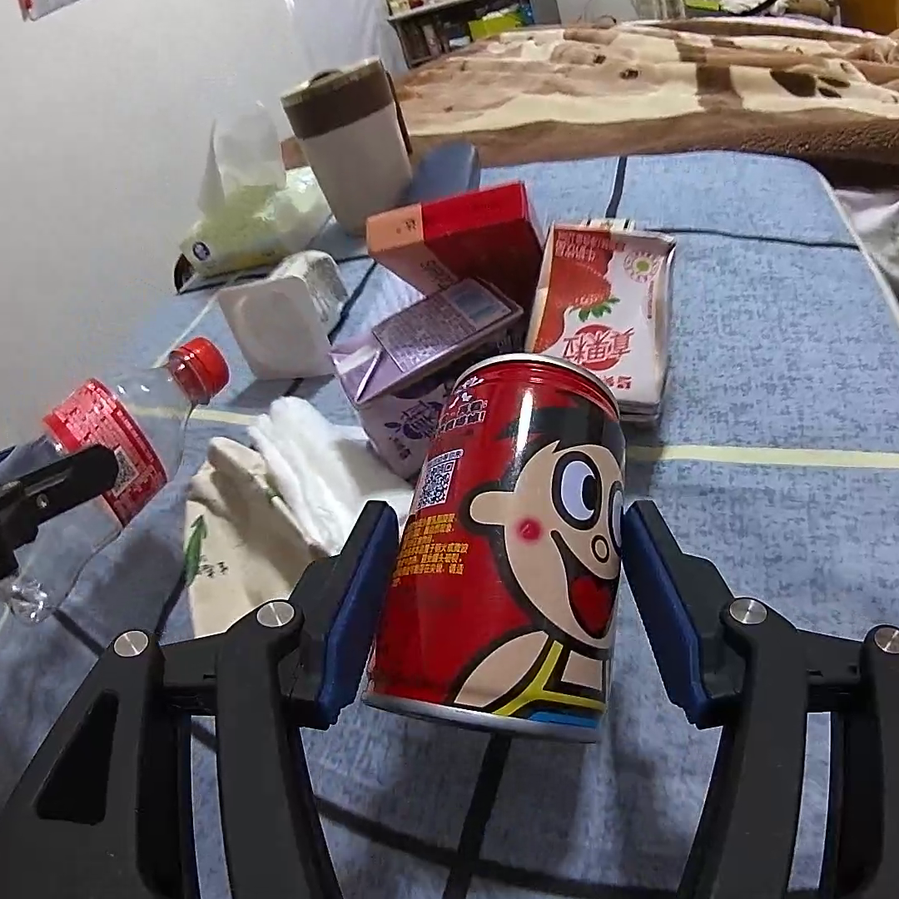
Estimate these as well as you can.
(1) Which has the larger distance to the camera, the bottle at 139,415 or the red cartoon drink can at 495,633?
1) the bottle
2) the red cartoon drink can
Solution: 1
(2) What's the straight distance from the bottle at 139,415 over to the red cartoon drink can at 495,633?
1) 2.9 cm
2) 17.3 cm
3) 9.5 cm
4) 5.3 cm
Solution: 2
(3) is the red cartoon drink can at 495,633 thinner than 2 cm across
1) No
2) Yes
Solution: 1
